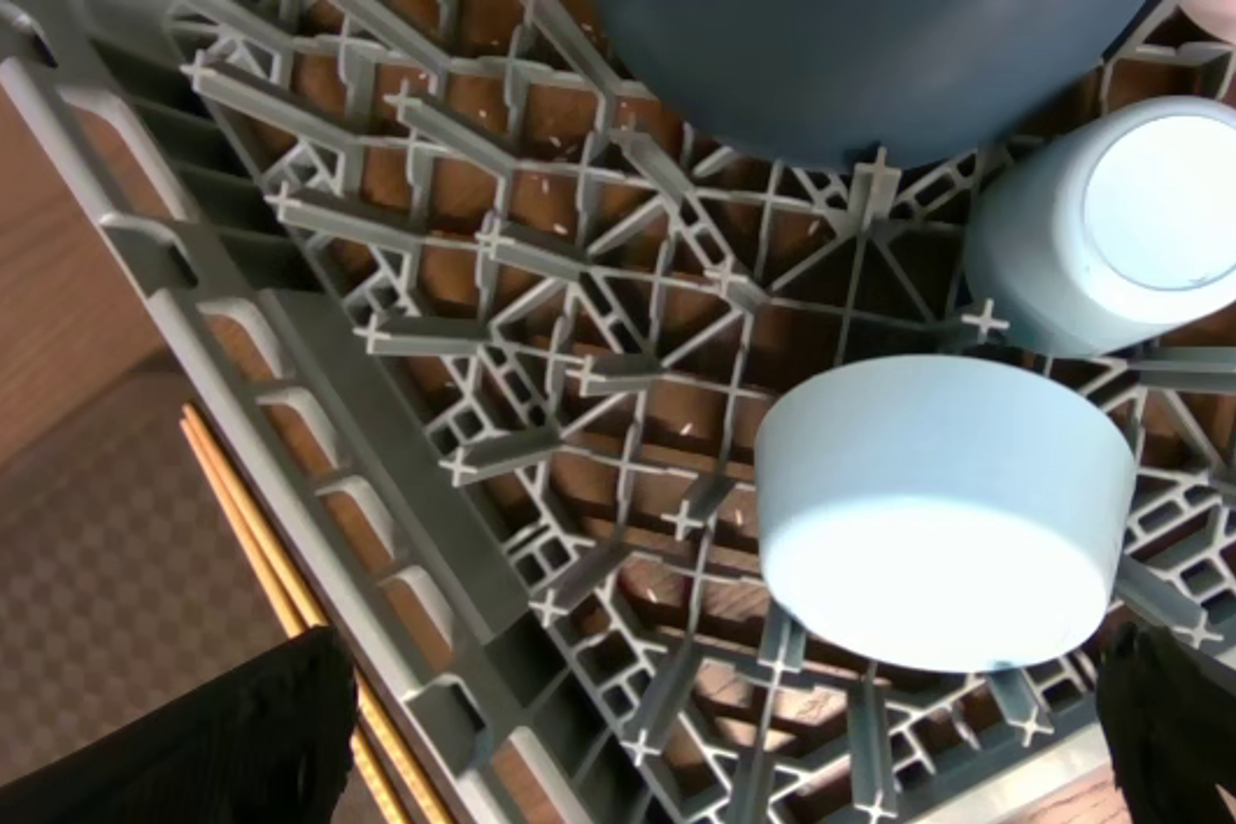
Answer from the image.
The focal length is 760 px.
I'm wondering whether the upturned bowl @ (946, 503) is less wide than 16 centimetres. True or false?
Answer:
True
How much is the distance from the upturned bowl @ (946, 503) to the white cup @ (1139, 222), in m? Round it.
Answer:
Approximately 0.09 metres.
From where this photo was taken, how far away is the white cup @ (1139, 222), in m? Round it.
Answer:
Roughly 0.19 metres.
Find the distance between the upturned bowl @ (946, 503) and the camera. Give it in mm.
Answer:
The camera is 189 millimetres from the upturned bowl @ (946, 503).
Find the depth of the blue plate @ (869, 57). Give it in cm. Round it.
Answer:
20 centimetres, roughly.
